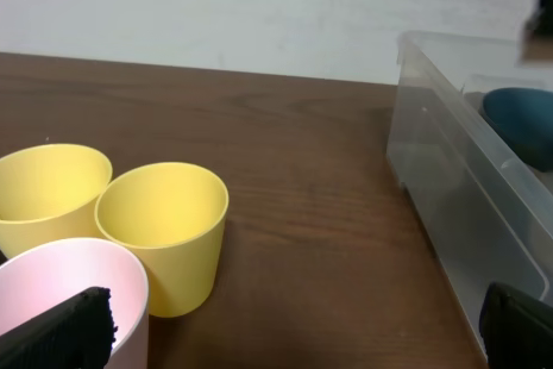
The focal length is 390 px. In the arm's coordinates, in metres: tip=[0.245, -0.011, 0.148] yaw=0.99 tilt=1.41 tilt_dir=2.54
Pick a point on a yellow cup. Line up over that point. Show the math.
Yellow cup: pixel (163, 204)
Going straight down, the gripper lands: below the image
Error right in the image: about -0.075 m
Error up in the image: about 0.151 m
Image right, in the arm's axes = (cos(yaw), sin(yaw)) = (cos(0.99), sin(0.99)) = (0.549, 0.836)
Image up, in the arm's axes = (-sin(yaw), cos(yaw)) = (-0.836, 0.549)
Move = error right * image right + error up * image up = -0.075 * (0.549, 0.836) + 0.151 * (-0.836, 0.549) = (-0.167, 0.020) m
Target = tip + move = (0.245, -0.011) + (-0.167, 0.020) = (0.078, 0.009) m
Length of the move = sqrt((-0.167)^2 + 0.020^2) = 0.168 m
Lined up already (within 0.02 m)? 0.168 >= 0.02, so no
